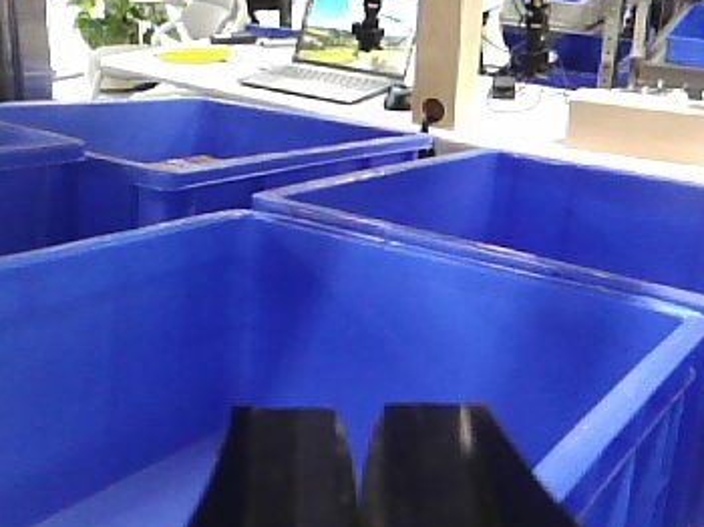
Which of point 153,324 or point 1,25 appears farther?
point 1,25

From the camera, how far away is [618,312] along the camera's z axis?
576 millimetres

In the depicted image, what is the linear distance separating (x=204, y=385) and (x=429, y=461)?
59.2 cm

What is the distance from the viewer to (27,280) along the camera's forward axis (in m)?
0.516

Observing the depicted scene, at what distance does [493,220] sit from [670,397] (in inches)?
21.22

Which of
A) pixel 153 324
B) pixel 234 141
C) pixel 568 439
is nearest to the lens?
pixel 568 439

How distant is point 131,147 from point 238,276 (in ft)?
1.603

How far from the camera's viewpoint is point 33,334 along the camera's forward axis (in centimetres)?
53.3

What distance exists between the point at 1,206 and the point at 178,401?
0.777 ft

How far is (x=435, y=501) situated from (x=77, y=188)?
0.765m

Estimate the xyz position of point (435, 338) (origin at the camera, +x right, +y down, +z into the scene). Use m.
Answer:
(0.055, 0.049, 0.649)

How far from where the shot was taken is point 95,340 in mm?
573

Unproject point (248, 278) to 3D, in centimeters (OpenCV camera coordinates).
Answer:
(-7.3, 1.1, 70.0)

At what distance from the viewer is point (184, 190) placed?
2.516 ft

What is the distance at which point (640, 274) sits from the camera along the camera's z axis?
941 millimetres

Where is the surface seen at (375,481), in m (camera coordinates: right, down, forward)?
(0.002, 0.023, 0.105)

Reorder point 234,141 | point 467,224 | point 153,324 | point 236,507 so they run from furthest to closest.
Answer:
point 234,141 > point 467,224 > point 153,324 > point 236,507

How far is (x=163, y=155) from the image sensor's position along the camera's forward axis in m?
1.155

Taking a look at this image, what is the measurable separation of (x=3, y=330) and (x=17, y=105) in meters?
0.615

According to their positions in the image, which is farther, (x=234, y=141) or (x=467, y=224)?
(x=234, y=141)

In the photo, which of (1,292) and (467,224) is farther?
(467,224)

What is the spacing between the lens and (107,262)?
0.573 metres

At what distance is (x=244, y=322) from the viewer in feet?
2.311
